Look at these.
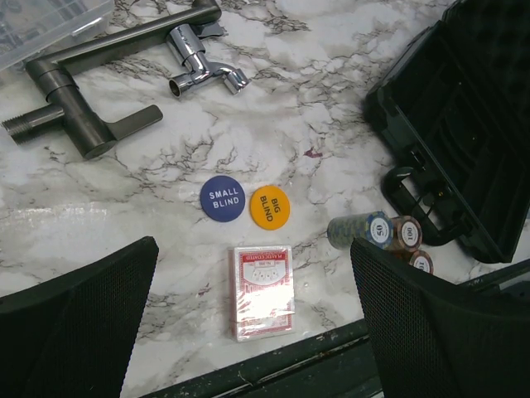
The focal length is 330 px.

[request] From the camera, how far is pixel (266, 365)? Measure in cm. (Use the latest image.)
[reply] ~33.7 cm
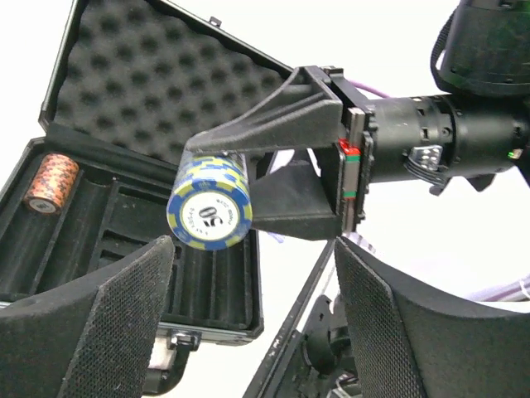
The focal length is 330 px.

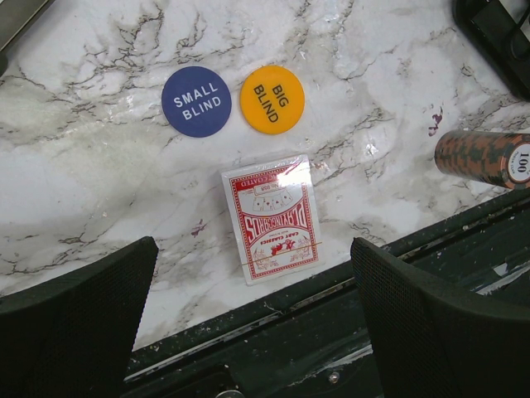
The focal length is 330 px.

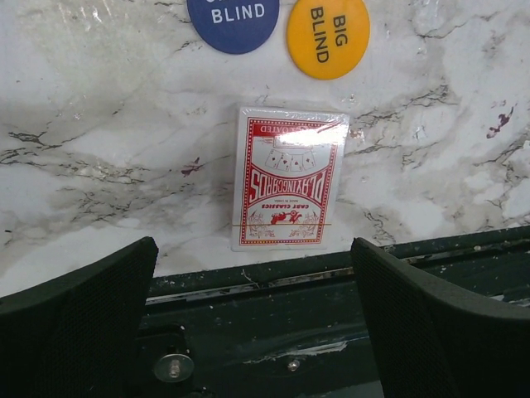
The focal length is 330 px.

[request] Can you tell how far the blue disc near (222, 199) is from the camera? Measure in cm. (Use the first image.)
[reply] ~33.3 cm
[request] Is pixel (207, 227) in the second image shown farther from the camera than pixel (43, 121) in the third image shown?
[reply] no
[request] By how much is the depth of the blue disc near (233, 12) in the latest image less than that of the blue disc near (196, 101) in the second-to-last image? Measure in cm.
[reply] 5.8 cm
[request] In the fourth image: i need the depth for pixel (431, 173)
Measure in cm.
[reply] ~23.7 cm
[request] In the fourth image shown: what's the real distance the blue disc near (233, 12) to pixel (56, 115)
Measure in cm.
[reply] ~10.9 cm
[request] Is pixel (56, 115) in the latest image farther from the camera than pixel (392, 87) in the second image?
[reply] no
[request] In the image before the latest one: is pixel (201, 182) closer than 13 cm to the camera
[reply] no
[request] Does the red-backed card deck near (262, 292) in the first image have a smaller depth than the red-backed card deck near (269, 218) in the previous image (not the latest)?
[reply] no
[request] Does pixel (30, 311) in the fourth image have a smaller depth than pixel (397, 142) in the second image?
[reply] yes
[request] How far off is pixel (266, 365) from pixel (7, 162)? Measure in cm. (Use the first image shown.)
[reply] ~30.1 cm
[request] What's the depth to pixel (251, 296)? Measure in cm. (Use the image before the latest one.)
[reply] ~27.2 cm
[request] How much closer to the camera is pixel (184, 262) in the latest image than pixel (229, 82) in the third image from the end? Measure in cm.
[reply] 26.0 cm
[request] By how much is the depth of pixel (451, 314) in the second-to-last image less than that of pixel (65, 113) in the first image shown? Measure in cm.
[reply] 18.9 cm
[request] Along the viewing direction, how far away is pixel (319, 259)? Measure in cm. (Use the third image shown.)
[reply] ~25.8 cm
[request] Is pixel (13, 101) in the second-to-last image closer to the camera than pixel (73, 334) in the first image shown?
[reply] no
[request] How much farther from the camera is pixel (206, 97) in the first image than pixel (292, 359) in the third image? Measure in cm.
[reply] 4.9 cm
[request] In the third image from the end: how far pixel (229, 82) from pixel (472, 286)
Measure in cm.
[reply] ~61.2 cm
